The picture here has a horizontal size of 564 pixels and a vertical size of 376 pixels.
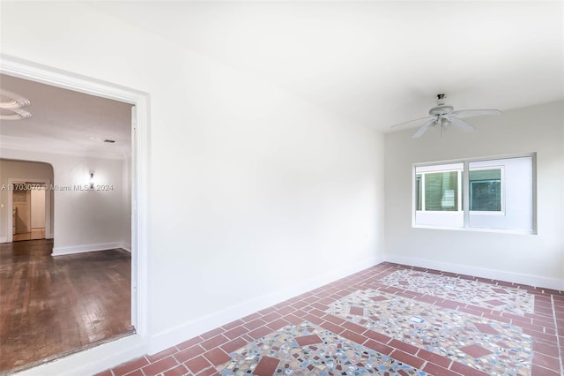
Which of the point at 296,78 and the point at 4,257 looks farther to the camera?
the point at 4,257

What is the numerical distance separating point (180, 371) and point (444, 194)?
526 centimetres

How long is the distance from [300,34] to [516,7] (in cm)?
166

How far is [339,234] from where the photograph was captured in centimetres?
447

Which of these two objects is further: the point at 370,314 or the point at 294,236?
the point at 294,236

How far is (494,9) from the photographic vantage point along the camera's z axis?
2.05 meters

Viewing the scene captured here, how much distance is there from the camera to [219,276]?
2.80m

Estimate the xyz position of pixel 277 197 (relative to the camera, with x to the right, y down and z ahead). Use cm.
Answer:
(-6, 12, 344)

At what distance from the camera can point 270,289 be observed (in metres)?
3.33

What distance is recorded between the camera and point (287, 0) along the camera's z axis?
199 centimetres

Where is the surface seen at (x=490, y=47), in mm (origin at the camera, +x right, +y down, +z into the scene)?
(1989, -1341, 2541)

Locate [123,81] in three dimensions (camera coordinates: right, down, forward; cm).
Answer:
(-129, -87, 217)

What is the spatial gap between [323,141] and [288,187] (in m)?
1.09

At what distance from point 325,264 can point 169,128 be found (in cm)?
300

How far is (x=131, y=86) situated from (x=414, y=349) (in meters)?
3.31

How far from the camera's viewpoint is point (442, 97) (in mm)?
3598

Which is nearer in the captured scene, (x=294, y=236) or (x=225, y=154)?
(x=225, y=154)

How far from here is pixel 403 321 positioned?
9.40 feet

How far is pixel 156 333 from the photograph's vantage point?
2.32m

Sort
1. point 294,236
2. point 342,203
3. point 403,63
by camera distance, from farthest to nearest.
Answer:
point 342,203, point 294,236, point 403,63

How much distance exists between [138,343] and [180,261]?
0.71m

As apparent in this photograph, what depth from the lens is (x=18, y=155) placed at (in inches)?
229

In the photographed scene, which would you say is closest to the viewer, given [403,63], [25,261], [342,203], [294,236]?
[403,63]
